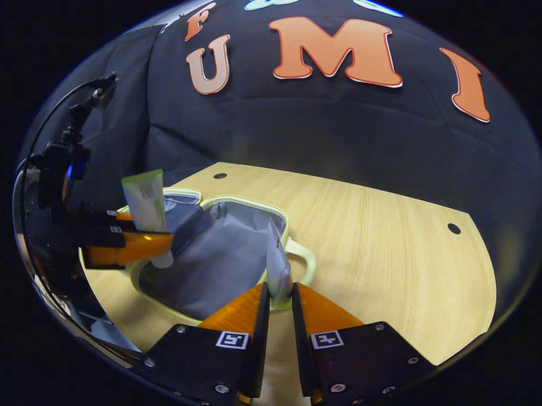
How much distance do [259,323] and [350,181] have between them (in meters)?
0.61

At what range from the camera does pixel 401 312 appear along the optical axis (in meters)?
0.19

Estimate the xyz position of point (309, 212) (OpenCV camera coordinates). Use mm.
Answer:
(98, 25, 463)

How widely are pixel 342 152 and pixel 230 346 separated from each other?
602 mm

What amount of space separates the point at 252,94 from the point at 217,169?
0.38 metres

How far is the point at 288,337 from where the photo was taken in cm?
18.8

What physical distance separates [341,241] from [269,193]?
27.6cm

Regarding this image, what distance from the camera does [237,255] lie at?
0.31m

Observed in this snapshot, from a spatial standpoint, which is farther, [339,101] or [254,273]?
[339,101]

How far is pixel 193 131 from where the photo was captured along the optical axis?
704mm

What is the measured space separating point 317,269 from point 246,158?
1.929 ft

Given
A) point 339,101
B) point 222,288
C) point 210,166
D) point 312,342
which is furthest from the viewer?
point 210,166

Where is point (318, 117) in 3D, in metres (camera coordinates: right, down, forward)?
(0.140, -0.300, 0.499)

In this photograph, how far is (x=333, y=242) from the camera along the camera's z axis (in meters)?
0.36

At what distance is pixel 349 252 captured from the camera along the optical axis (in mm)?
332

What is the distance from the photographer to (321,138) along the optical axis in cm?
54.6

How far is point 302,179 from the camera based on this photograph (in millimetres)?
636

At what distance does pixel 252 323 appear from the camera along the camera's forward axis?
83 mm

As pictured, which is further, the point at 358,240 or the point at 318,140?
the point at 318,140

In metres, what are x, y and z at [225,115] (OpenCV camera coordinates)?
(-0.174, -0.387, 0.636)

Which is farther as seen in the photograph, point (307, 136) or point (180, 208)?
point (307, 136)

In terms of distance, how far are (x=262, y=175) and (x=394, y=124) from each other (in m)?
0.49

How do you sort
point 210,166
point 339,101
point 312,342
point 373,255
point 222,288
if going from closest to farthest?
point 312,342, point 222,288, point 373,255, point 339,101, point 210,166
